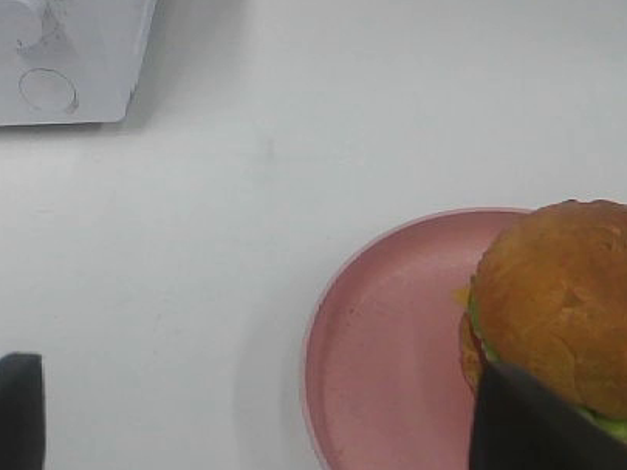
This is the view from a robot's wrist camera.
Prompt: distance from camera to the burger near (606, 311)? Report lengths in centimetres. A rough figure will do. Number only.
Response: 30

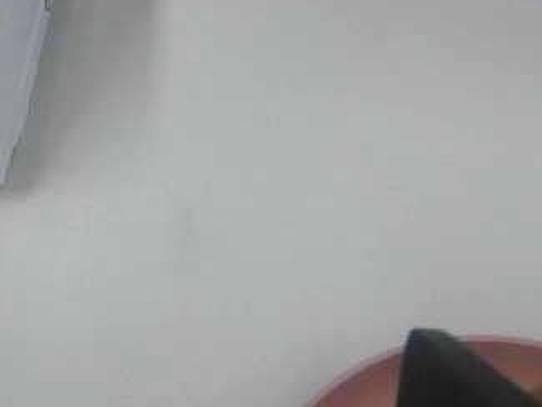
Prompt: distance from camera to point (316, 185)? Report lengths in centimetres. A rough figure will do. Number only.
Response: 46

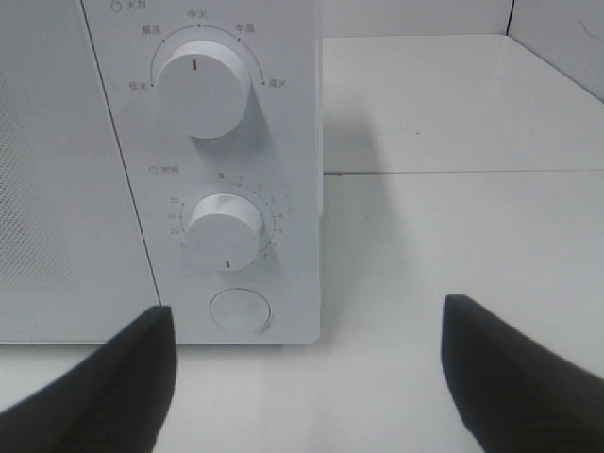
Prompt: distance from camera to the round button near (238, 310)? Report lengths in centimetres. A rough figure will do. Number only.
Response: 28

